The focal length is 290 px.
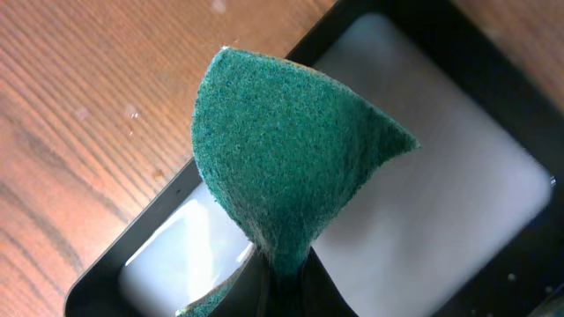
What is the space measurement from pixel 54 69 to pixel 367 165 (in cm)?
21.2

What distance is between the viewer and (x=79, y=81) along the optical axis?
0.610ft

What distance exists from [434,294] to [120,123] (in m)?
0.24

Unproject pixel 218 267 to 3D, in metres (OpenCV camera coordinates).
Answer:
(-0.044, 0.073, 0.191)

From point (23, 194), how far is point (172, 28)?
151 millimetres

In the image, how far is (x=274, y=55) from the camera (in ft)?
0.60

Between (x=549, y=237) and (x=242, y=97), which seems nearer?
(x=242, y=97)

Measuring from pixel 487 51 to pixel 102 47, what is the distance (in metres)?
0.24

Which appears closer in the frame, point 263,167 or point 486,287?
point 263,167

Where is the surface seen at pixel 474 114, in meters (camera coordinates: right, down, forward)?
(0.121, -0.028, 0.180)

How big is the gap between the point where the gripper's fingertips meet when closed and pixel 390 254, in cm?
12.0

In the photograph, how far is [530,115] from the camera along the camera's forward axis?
165 millimetres

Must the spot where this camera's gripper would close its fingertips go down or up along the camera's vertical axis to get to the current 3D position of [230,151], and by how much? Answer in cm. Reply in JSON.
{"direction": "up", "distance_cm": 3.6}

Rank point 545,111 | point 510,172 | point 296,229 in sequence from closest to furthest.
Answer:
1. point 296,229
2. point 545,111
3. point 510,172

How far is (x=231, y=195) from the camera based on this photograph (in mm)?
81

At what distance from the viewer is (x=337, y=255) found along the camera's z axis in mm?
189

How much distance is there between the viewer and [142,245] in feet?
0.62

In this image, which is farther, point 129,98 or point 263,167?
point 129,98

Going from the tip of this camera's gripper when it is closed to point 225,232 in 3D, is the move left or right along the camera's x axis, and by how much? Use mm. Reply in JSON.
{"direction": "left", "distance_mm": 38}

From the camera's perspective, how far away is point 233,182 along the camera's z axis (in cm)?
8.0

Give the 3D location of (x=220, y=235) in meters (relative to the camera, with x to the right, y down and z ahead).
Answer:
(-0.042, 0.051, 0.189)

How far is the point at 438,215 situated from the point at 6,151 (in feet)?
0.95

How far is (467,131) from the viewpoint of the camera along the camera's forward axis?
0.18 metres

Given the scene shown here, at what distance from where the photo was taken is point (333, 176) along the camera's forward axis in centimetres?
8.0

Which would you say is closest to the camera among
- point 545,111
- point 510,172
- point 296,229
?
point 296,229

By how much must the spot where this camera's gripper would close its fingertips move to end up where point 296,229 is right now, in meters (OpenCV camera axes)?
(0.004, -0.015, -0.017)

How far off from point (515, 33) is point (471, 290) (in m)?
0.17
